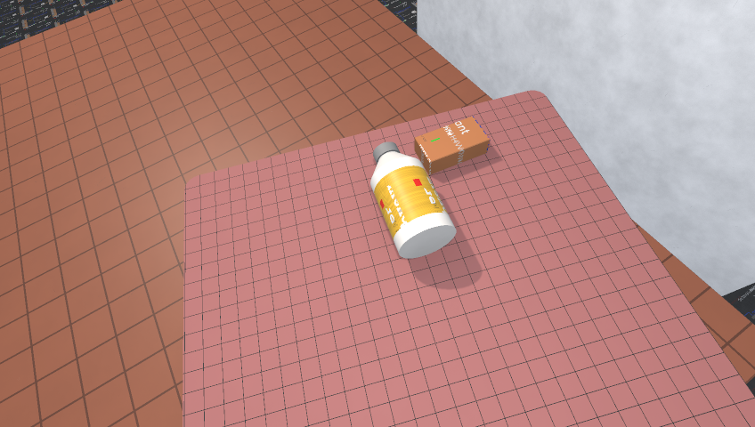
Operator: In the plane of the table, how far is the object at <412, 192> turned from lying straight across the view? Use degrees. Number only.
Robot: 71
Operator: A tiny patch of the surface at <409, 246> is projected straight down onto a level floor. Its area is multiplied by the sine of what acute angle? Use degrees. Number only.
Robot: 0
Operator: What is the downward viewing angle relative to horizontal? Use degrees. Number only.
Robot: 60
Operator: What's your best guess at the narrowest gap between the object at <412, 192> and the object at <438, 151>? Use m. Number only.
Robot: 0.014
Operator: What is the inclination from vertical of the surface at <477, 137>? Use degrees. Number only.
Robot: 89
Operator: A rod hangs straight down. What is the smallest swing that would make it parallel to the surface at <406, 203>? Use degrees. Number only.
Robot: 73
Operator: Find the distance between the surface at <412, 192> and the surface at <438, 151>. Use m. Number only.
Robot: 0.092
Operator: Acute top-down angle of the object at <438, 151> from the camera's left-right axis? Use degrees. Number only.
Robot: 22
